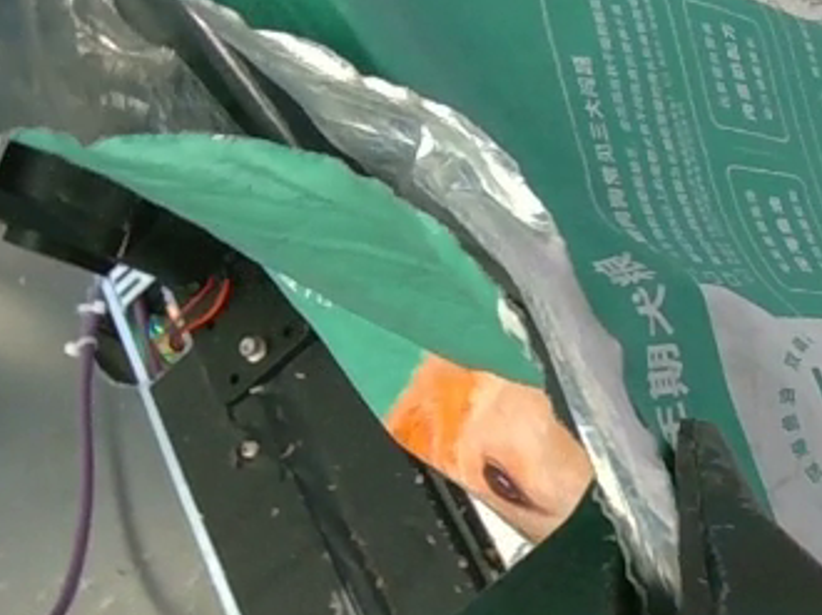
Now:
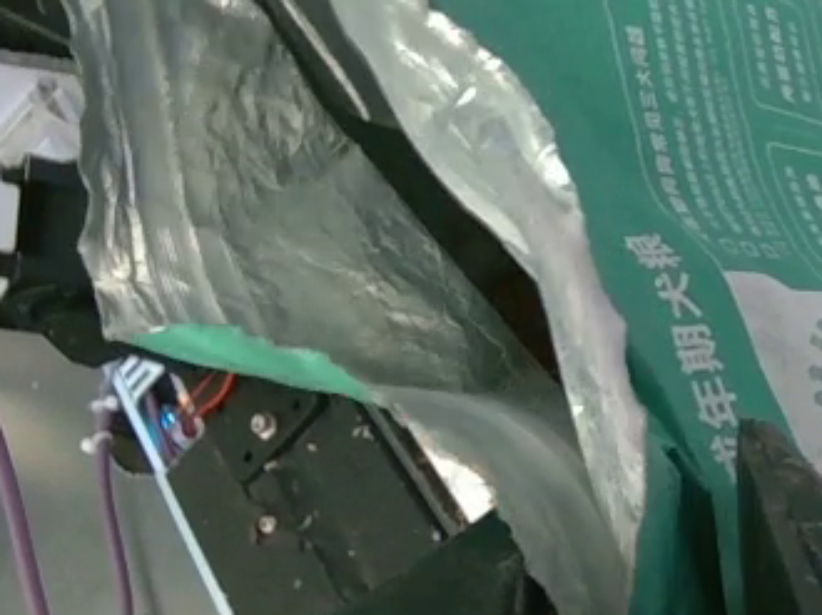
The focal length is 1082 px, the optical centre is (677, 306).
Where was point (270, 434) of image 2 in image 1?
[258, 358]
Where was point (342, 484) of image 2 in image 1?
[327, 417]
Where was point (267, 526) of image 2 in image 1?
[249, 451]
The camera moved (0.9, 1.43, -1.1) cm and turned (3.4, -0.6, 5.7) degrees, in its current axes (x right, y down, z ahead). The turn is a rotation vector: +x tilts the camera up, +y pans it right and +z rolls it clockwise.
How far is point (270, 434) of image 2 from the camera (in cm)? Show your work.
Same point in image 1: (258, 358)
Lens distortion: small
Without the rotation = (258, 358) rotated by (-3.4, 0.6, -5.7) degrees = (279, 463)
Disparity in y = 463 - 434 = 29 px
Pixels from centre = 463 - 306 = 157 px
Depth = (focal length × move down - pixels from centre × move ahead) / disparity = (1082 × 1.43 - 157 × (-1.1)) / 29 = (1547.26 - (-172.7)) / 29 = 1719.96 / 29 = 59.3 cm
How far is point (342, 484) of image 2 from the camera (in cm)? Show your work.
Same point in image 1: (327, 417)
Lens distortion: small
Without the rotation = (327, 417) rotated by (-3.4, 0.6, -5.7) degrees = (352, 516)
Disparity in y = 516 - 484 = 32 px
Pixels from centre = 516 - 306 = 210 px
Depth = (focal length × move down - pixels from centre × move ahead) / disparity = (1082 × 1.43 - 210 × (-1.1)) / 32 = (1547.26 - (-231)) / 32 = 1778.26 / 32 = 55.6 cm
